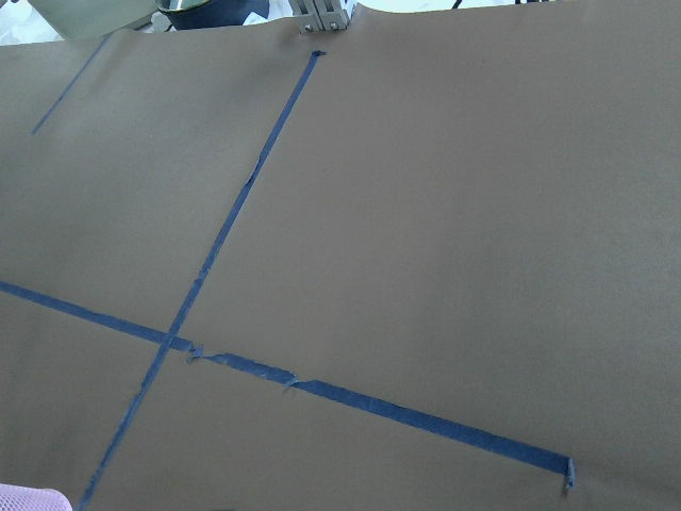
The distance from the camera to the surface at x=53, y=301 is 48 cm.
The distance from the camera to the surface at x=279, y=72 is 55 cm.
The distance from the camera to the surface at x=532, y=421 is 29 cm.
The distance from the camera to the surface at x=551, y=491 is 27 cm.
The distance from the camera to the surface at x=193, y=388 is 38 cm.
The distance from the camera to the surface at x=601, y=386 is 29 cm.
